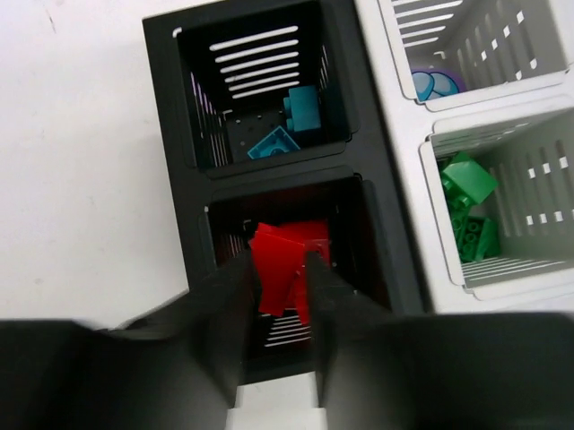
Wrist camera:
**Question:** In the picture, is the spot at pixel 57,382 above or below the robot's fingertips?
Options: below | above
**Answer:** below

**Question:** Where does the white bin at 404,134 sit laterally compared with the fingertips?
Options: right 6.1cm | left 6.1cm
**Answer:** right 6.1cm

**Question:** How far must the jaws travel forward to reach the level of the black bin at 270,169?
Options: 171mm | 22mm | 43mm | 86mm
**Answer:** 43mm

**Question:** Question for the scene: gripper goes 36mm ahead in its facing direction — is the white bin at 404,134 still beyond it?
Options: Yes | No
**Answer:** Yes

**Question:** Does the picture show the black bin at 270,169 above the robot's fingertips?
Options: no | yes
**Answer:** yes

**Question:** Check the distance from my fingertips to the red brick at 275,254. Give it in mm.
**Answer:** 6mm

